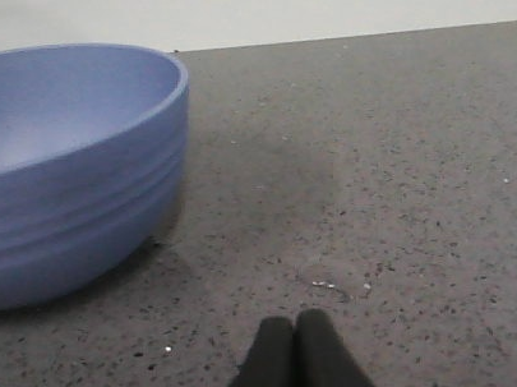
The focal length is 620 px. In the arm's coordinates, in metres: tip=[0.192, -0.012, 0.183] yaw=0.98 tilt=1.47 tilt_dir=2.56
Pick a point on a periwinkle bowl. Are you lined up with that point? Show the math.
Periwinkle bowl: at (9, 119)
Where the gripper would land if lowered vertically: below the picture
Error right in the picture ≈ -0.143 m
Error up in the picture ≈ 0.210 m
Picture right, in the arm's axes = (cos(yaw), sin(yaw)) = (cos(0.98), sin(0.98)) = (0.557, 0.830)
Picture up, in the arm's axes = (-sin(yaw), cos(yaw)) = (-0.830, 0.557)
Move = error right × picture right + error up × picture up = -0.143 × (0.557, 0.830) + 0.210 × (-0.830, 0.557) = (-0.254, -0.002) m
Goal = tip + move = (0.192, -0.012) + (-0.254, -0.002) = (-0.062, -0.014) m
Distance to move = √((-0.254)² + (-0.002)²) = 0.254 m
Lined up (within 0.02 m)? 0.254 ≥ 0.02, so no
